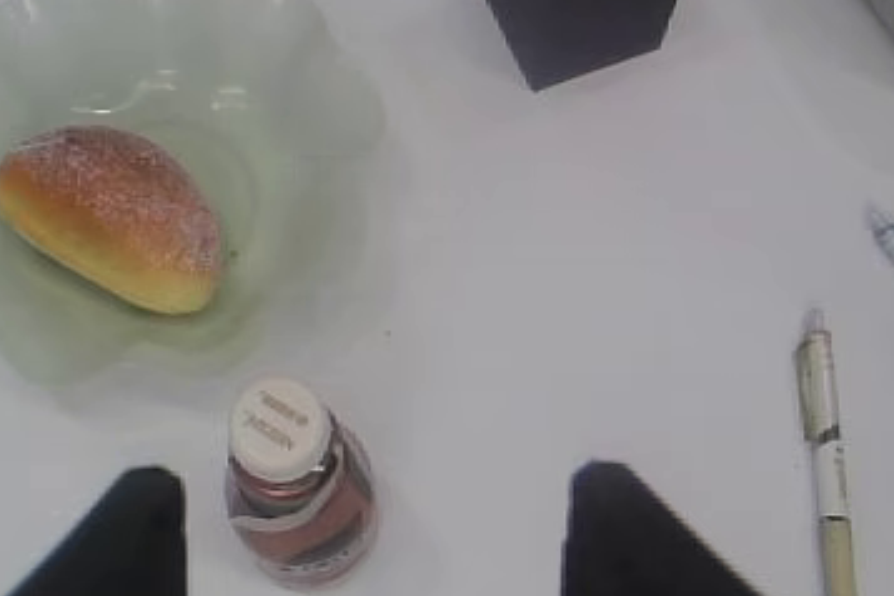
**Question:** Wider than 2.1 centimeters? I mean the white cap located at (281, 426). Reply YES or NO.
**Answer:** YES

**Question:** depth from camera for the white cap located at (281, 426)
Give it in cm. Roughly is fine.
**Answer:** The distance from the camera to the white cap located at (281, 426) is 38 centimeters.

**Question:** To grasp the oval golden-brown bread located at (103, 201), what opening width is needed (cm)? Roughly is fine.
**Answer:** The span of the oval golden-brown bread located at (103, 201) from edge to edge is 7 centimeters.

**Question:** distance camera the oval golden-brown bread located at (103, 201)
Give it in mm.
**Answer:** The camera sees the oval golden-brown bread located at (103, 201) at a depth of 533 millimeters.

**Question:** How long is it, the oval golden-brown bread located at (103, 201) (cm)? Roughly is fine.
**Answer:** Based on the photo, the length of the oval golden-brown bread located at (103, 201) is estimated at 11 centimeters.

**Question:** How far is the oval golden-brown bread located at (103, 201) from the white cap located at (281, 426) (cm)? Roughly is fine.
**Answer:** A straight line from the oval golden-brown bread located at (103, 201) to the white cap located at (281, 426) would be 19 centimeters long.

